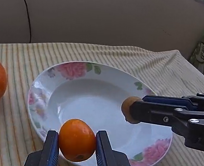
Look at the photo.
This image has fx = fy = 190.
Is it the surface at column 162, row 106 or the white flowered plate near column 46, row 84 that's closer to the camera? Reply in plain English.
The nearer one is the surface at column 162, row 106.

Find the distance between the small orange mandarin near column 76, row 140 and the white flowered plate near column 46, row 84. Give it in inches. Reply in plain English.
~5.2 inches

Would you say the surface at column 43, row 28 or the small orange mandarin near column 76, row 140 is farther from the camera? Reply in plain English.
I think the surface at column 43, row 28.

